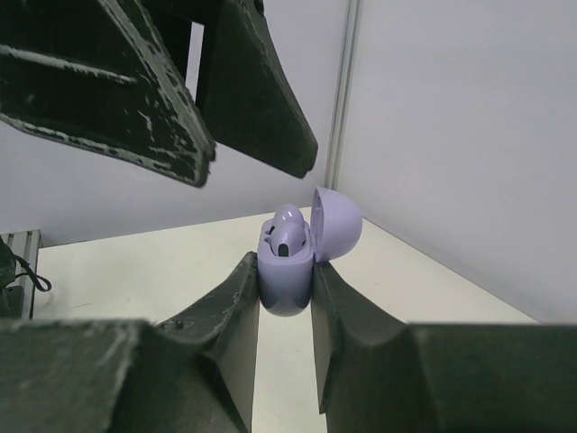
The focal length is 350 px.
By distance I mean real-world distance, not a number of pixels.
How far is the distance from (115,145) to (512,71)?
26.24 inches

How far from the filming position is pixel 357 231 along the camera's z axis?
5.05 inches

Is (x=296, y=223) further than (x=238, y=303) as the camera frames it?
Yes

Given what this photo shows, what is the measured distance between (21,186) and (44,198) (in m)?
0.043

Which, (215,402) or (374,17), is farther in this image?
(374,17)

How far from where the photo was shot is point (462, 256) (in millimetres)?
700

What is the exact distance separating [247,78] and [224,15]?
28 millimetres

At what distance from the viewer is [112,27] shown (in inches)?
3.90

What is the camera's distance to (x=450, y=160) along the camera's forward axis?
0.694 m

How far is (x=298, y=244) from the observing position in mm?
126

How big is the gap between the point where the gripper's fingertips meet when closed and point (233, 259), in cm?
53.3

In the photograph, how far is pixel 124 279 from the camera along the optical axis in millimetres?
583

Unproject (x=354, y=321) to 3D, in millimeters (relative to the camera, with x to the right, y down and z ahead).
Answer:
(14, 23, 78)

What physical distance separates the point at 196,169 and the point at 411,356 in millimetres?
77

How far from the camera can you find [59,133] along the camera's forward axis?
111 millimetres

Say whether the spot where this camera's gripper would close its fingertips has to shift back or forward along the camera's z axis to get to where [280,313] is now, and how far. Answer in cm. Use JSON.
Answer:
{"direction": "back", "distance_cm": 2.0}

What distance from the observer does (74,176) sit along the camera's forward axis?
69.9 centimetres

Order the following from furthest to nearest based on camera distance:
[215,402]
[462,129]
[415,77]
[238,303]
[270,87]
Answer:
1. [415,77]
2. [462,129]
3. [270,87]
4. [238,303]
5. [215,402]

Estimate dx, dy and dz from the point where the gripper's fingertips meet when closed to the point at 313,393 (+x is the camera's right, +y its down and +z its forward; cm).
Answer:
(2.9, 18.8, 26.2)

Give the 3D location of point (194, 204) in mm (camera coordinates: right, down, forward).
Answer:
(-233, -36, 856)

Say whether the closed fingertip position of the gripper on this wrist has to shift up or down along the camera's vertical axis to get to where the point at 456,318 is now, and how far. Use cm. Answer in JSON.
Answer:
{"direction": "down", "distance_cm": 14.3}

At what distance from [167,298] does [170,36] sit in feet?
1.499

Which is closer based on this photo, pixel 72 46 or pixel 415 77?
pixel 72 46

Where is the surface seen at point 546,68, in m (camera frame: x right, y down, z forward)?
(0.395, -0.232, 0.533)

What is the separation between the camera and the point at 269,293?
4.83 inches

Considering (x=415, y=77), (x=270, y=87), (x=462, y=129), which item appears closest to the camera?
(x=270, y=87)
